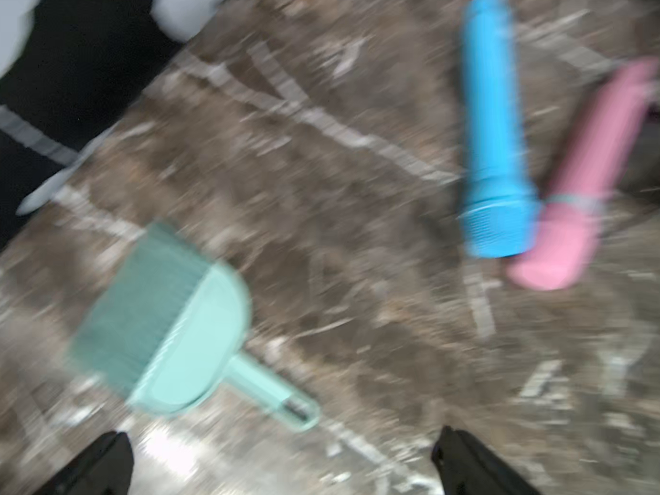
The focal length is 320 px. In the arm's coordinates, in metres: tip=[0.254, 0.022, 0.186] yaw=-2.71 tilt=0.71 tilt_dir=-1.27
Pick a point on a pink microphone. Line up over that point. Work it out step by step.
Pink microphone: at (551, 265)
Where the gripper would land: (261, 381)
Offset right in the picture ≈ 0.218 m
Offset up in the picture ≈ 0.081 m
Picture right, in the arm's axes = (cos(yaw), sin(yaw)) = (cos(-2.71), sin(-2.71)) = (-0.908, -0.418)
Picture up, in the arm's axes = (-sin(yaw), cos(yaw)) = (0.418, -0.908)
Move = offset right × picture right + offset up × picture up = 0.218 × (-0.908, -0.418) + 0.081 × (0.418, -0.908) = (-0.164, -0.165) m
Goal = tip + move = (0.254, 0.022) + (-0.164, -0.165) = (0.090, -0.143) m
Length of the move = √((-0.164)² + (-0.165)²) = 0.233 m
Lined up already (within 0.02 m)? 0.233 ≥ 0.02, so no
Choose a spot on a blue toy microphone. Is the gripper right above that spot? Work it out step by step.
Blue toy microphone: at (500, 203)
Where the gripper would land: (261, 381)
Offset right in the picture ≈ 0.180 m
Offset up in the picture ≈ 0.125 m
Picture right, in the arm's axes = (cos(yaw), sin(yaw)) = (cos(-2.71), sin(-2.71)) = (-0.908, -0.418)
Picture up, in the arm's axes = (-sin(yaw), cos(yaw)) = (0.418, -0.908)
Move = offset right × picture right + offset up × picture up = 0.180 × (-0.908, -0.418) + 0.125 × (0.418, -0.908) = (-0.111, -0.189) m
Goal = tip + move = (0.254, 0.022) + (-0.111, -0.189) = (0.143, -0.167) m
Length of the move = √((-0.111)² + (-0.189)²) = 0.219 m
Lined up (within 0.02 m)? 0.219 ≥ 0.02, so no
